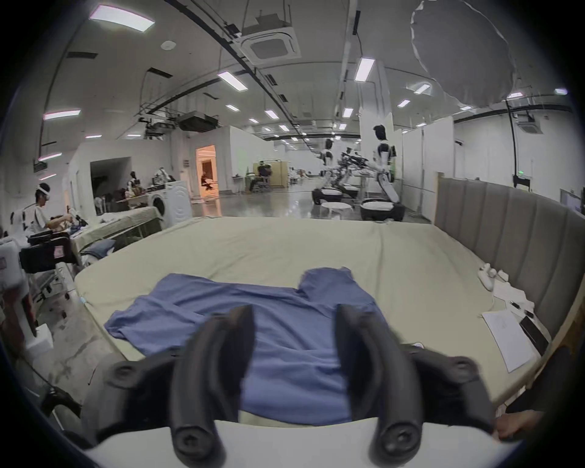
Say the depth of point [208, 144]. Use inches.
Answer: Approximately 262.3 in.
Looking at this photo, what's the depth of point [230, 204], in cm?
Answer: Approximately 522.1 cm.
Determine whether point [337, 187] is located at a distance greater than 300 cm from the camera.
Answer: Yes.
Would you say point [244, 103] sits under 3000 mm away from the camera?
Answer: No.
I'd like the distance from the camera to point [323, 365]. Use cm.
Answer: Approximately 23.8 cm.
